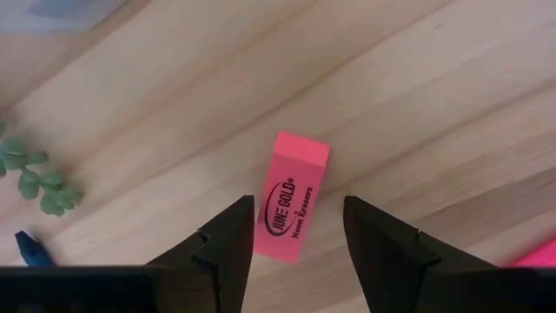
Input: Work out how the tool tip must move in its own frame to touch the blue pen at pixel <36, 255>. Reply in plain English.
Output: Measured from the fingertips in the gripper frame, the blue pen at pixel <36, 255> lies 0.130 metres left, 0.038 metres down and 0.017 metres forward.
Input: sideways move needed to align with the pink eraser at pixel <298, 162>? Reply in plain English.
Output: With respect to the gripper tips, the lateral displacement of the pink eraser at pixel <298, 162> is 0.002 metres left.
Input: vertical gripper-frame offset to the pink eraser at pixel <298, 162>? Reply in plain English.
Output: The up/down move of the end effector in its own frame that lines it up with the pink eraser at pixel <298, 162> is 0.018 metres up.
